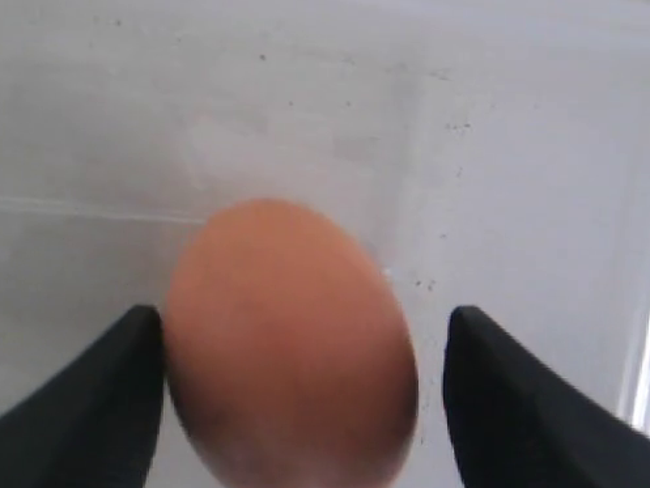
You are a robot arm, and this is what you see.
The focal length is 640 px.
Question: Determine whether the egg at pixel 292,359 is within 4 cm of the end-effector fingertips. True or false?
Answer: True.

